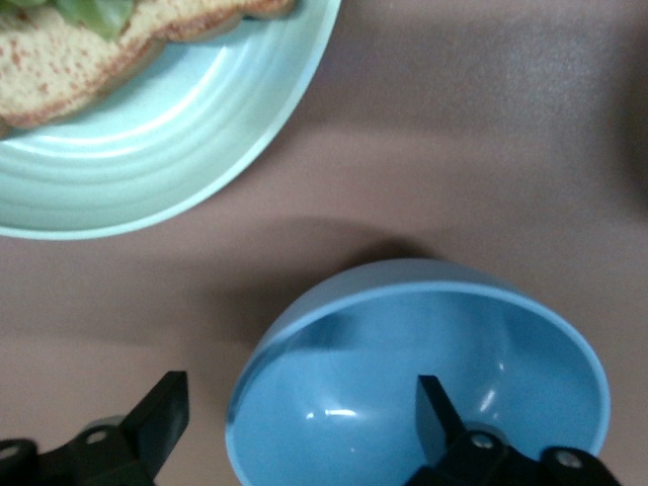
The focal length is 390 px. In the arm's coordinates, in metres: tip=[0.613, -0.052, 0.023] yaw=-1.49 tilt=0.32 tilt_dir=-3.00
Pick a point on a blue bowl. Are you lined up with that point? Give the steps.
Blue bowl: at (322, 412)
Going straight down, the gripper lands at: (303, 370)
Gap right in the image ≈ 0.008 m
Gap up in the image ≈ -0.024 m
Image right, in the arm's axes = (cos(yaw), sin(yaw)) = (cos(-1.49), sin(-1.49)) = (0.081, -0.997)
Image up, in the arm's axes = (-sin(yaw), cos(yaw)) = (0.997, 0.081)
Move = gap right × image right + gap up × image up = 0.008 × (0.081, -0.997) + (-0.024) × (0.997, 0.081) = (-0.023, -0.010) m
Goal = tip + move = (0.613, -0.052) + (-0.023, -0.010) = (0.590, -0.062) m
Length of the move = √((-0.023)² + (-0.010)²) = 0.025 m
Lined up (within 0.02 m)? 0.025 ≥ 0.02, so no
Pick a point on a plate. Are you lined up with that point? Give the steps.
Plate: at (123, 167)
Going straight down, the gripper lands at: (303, 370)
Gap right in the image ≈ -0.063 m
Gap up in the image ≈ 0.093 m
Image right, in the arm's axes = (cos(yaw), sin(yaw)) = (cos(-1.49), sin(-1.49)) = (0.081, -0.997)
Image up, in the arm's axes = (-sin(yaw), cos(yaw)) = (0.997, 0.081)
Move = gap right × image right + gap up × image up = -0.063 × (0.081, -0.997) + 0.093 × (0.997, 0.081) = (0.088, 0.070) m
Goal = tip + move = (0.613, -0.052) + (0.088, 0.070) = (0.701, 0.018) m
Length of the move = √(0.088² + 0.070²) = 0.112 m
Lined up (within 0.02 m)? 0.112 ≥ 0.02, so no
